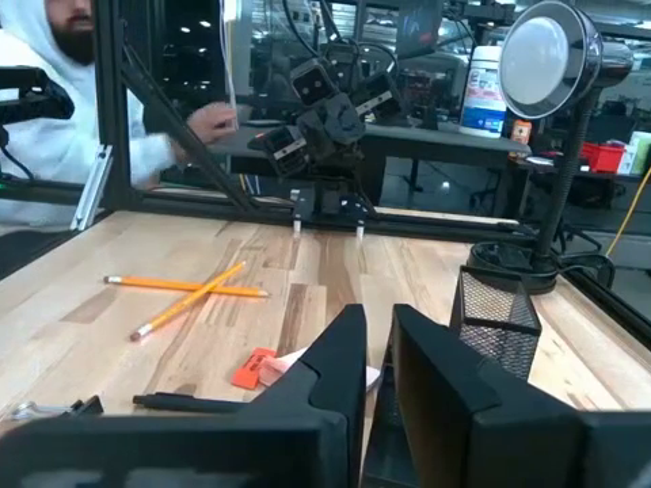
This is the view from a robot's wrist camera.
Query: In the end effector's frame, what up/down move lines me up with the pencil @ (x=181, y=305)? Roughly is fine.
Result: Down: 0.16 metres.
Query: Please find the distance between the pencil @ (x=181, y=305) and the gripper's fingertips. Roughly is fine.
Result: About 0.39 metres.
